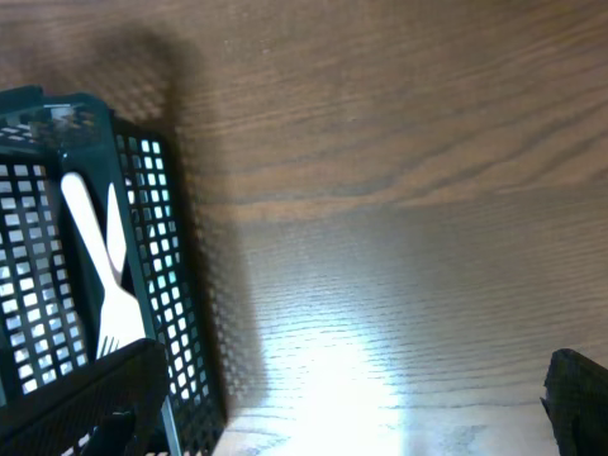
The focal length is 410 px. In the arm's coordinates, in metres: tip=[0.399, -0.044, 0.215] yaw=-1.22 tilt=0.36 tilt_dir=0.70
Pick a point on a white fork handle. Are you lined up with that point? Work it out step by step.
White fork handle: pixel (74, 189)
Going straight down, the gripper lands at: (392, 246)
Error right in the image ≈ -0.262 m
Error up in the image ≈ 0.043 m
Image right, in the arm's axes = (cos(yaw), sin(yaw)) = (cos(-1.22), sin(-1.22)) = (0.344, -0.939)
Image up, in the arm's axes = (-sin(yaw), cos(yaw)) = (0.939, 0.344)
Move = error right · image right + error up · image up = -0.262 · (0.344, -0.939) + 0.043 · (0.939, 0.344) = (-0.050, 0.261) m
Goal = tip + move = (0.399, -0.044) + (-0.050, 0.261) = (0.349, 0.217) m
Length of the move = √((-0.050)² + 0.261²) = 0.266 m
Lined up (within 0.02 m)? 0.266 ≥ 0.02, so no
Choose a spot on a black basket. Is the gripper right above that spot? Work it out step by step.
Black basket: pixel (32, 137)
Going straight down, the gripper lands at: (392, 246)
Error right in the image ≈ -0.257 m
Error up in the image ≈ 0.079 m
Image right, in the arm's axes = (cos(yaw), sin(yaw)) = (cos(-1.22), sin(-1.22)) = (0.344, -0.939)
Image up, in the arm's axes = (-sin(yaw), cos(yaw)) = (0.939, 0.344)
Move = error right · image right + error up · image up = -0.257 · (0.344, -0.939) + 0.079 · (0.939, 0.344) = (-0.014, 0.268) m
Goal = tip + move = (0.399, -0.044) + (-0.014, 0.268) = (0.385, 0.224) m
Length of the move = √((-0.014)² + 0.268²) = 0.268 m
Lined up (within 0.02 m)? 0.268 ≥ 0.02, so no
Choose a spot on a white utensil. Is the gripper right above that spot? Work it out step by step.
White utensil: pixel (122, 331)
Going straight down, the gripper lands at: (392, 246)
Error right in the image ≈ -0.220 m
Error up in the image ≈ -0.074 m
Image right, in the arm's axes = (cos(yaw), sin(yaw)) = (cos(-1.22), sin(-1.22)) = (0.344, -0.939)
Image up, in the arm's axes = (-sin(yaw), cos(yaw)) = (0.939, 0.344)
Move = error right · image right + error up · image up = -0.220 · (0.344, -0.939) + (-0.074) · (0.939, 0.344) = (-0.145, 0.181) m
Goal = tip + move = (0.399, -0.044) + (-0.145, 0.181) = (0.254, 0.137) m
Length of the move = √((-0.145)² + 0.181²) = 0.232 m
Lined up (within 0.02 m)? 0.232 ≥ 0.02, so no
